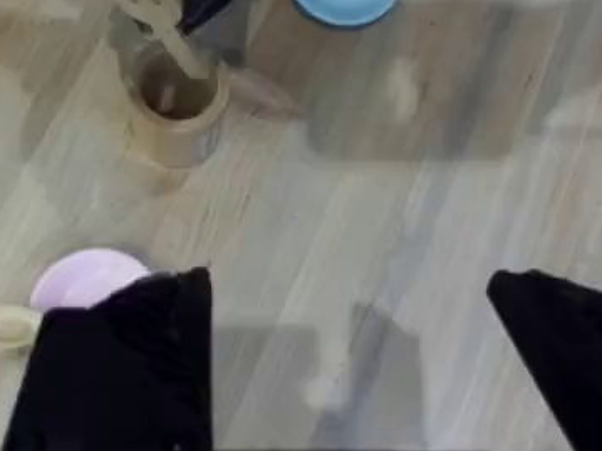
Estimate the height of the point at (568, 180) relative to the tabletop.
0.0 centimeters.
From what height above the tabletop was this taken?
36.9 centimeters.
